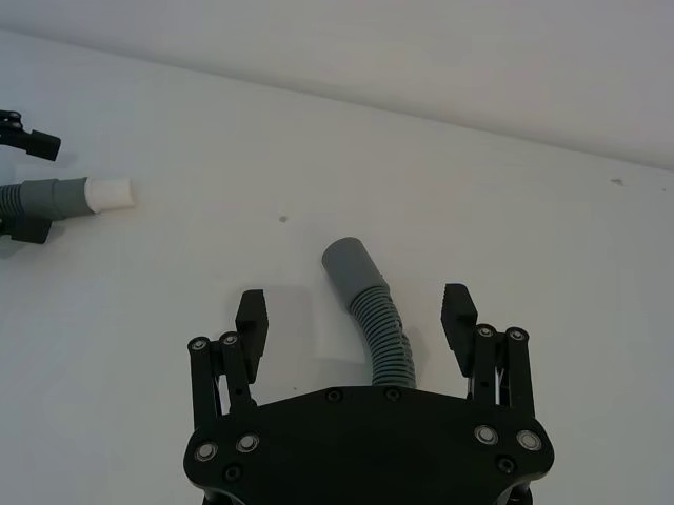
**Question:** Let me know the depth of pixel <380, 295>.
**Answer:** 214 mm

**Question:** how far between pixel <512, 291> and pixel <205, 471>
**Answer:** 200 mm

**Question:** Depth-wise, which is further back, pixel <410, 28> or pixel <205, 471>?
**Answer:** pixel <410, 28>

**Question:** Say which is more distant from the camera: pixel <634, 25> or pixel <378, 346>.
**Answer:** pixel <634, 25>

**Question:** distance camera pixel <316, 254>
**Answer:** 256 mm

